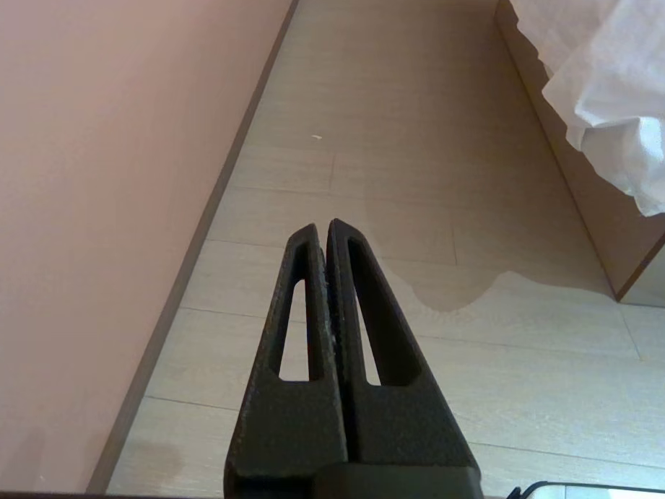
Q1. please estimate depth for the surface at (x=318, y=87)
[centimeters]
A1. 156.5 centimeters

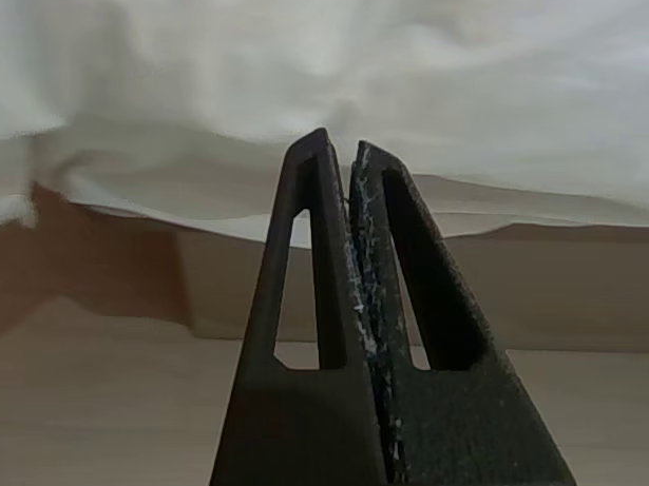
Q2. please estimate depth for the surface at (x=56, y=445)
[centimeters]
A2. 78.5 centimeters

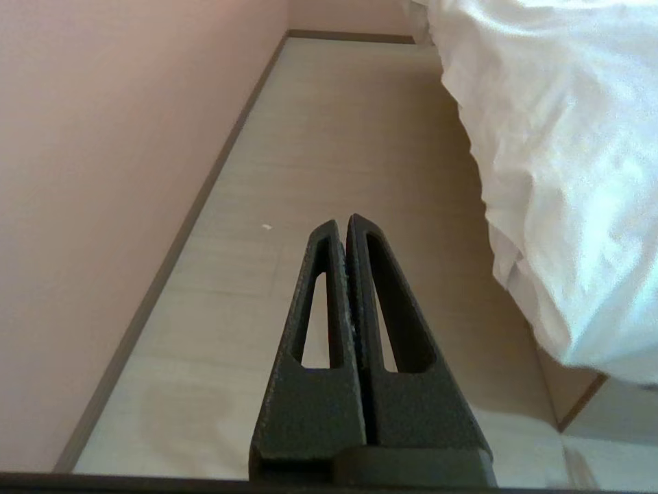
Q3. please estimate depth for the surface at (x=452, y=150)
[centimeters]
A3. 160.8 centimeters

